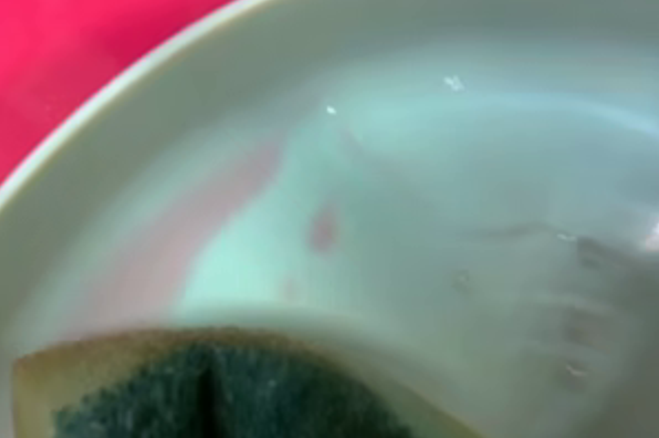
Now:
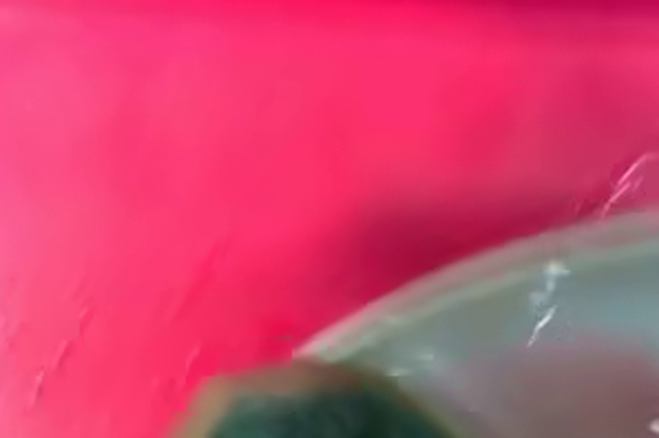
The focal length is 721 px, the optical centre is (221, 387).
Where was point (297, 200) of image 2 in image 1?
[19, 54]
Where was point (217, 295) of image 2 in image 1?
out of view
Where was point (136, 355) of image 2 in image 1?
out of view
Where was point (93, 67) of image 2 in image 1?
out of view
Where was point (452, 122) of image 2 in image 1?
out of view
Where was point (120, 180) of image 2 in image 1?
out of view
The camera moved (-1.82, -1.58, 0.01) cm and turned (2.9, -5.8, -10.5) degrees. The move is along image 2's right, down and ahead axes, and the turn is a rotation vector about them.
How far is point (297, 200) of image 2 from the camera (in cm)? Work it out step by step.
Match in image 1: (19, 54)
Lens distortion: small
With the camera's turn undone = (19, 54) rotated by (-2.9, 5.8, 10.5) degrees = (157, 80)
Disparity in x = 157 - 297 = -140 px
Pixels from centre = 157 - 221 = -64 px
Depth = (focal length * move right - pixels from centre * move ahead) / disparity = (721 * (-1.82) - (-64) * 0.01) / (-140) = (-1312.22 - (-0.64)) / (-140) = -1311.58 / (-140) = 9.4 cm
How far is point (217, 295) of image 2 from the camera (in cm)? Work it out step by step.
Match in image 1: out of view, so can't triangulate
Depth ~ 9.4 cm
